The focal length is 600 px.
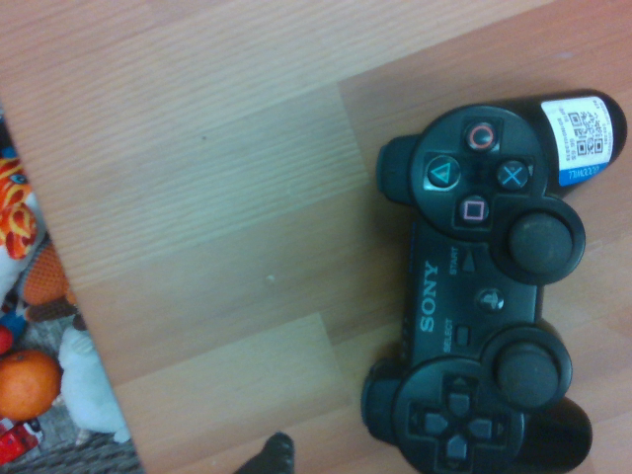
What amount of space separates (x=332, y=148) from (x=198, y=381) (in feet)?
0.351

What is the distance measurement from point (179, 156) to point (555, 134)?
13.6 centimetres

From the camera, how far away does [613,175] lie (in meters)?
0.235

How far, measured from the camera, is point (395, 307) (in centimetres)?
24.0

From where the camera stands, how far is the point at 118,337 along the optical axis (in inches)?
9.39

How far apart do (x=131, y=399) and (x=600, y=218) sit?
199 mm

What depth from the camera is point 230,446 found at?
0.798 ft

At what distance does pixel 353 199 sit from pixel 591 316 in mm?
106

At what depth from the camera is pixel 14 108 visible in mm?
232

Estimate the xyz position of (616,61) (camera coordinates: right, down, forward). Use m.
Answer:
(0.113, -0.064, 0.229)

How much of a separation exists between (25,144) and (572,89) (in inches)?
8.31

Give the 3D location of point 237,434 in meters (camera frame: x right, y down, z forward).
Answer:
(-0.032, 0.083, 0.243)

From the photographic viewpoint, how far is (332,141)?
23.3cm

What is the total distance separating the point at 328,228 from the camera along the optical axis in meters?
0.236

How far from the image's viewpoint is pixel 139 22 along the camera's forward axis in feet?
0.749

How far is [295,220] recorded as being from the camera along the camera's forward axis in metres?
0.236

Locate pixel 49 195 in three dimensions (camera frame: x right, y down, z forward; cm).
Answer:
(-10.4, -1.4, 23.4)

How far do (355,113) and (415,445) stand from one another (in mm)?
123
